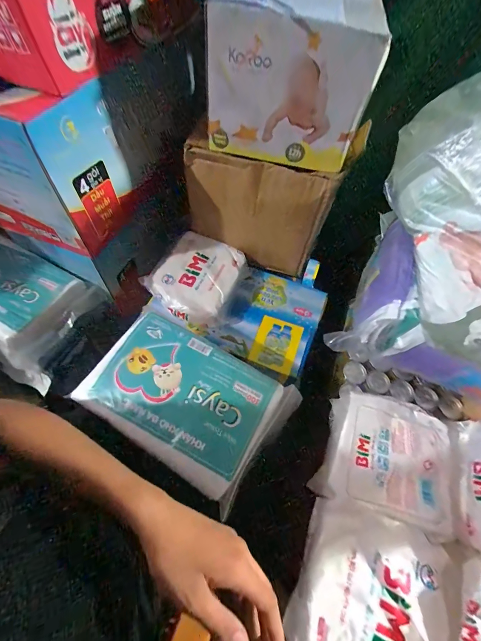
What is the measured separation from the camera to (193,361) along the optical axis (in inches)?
19.95

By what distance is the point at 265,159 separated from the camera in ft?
1.757

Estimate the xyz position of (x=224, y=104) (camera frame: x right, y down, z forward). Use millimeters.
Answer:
(-26, -348, 480)

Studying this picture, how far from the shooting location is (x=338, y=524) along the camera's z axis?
0.421m

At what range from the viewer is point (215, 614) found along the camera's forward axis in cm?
26.1

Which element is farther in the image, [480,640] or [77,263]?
[77,263]

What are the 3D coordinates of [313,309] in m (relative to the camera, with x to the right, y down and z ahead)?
(0.175, -0.027, 0.710)

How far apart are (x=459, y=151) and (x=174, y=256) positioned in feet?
1.766

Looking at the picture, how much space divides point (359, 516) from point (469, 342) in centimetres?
28.7

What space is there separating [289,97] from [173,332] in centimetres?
42.0

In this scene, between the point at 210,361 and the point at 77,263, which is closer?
the point at 210,361

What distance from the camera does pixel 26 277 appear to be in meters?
0.672

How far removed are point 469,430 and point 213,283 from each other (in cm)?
54.0

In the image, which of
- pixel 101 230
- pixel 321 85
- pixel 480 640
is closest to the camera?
pixel 480 640

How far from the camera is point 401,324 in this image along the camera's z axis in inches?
20.63

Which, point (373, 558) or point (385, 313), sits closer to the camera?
point (373, 558)

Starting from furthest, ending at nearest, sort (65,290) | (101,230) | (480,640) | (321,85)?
(65,290) > (101,230) > (321,85) > (480,640)

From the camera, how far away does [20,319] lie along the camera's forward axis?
2.019 ft

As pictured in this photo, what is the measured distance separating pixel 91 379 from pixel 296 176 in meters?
0.503

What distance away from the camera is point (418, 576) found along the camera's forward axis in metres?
0.387

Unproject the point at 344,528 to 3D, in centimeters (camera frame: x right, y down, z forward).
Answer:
(14.5, 29.1, 41.7)

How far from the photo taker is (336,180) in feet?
1.777

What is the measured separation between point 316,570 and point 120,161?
75.3cm
